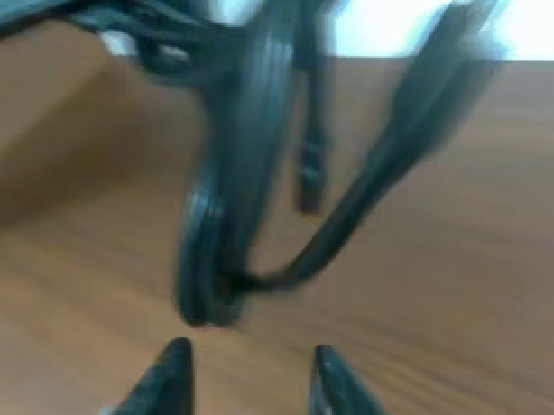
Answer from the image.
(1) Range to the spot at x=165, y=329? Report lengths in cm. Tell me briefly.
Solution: In this image, the depth of the spot at x=165, y=329 is roughly 54.4 cm.
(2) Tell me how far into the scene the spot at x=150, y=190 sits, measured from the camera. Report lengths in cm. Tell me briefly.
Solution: Looking through the camera, the spot at x=150, y=190 is about 72.7 cm away.
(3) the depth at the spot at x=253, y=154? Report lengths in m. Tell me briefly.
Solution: Relative to the camera, the spot at x=253, y=154 sits at a depth of 0.135 m.
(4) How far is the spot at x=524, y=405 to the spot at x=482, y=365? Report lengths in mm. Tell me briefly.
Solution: The estimated distance from the spot at x=482, y=365 to the spot at x=524, y=405 is 38 mm.
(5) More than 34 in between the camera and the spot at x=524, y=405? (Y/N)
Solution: N
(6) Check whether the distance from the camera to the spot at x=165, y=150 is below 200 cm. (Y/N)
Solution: Y
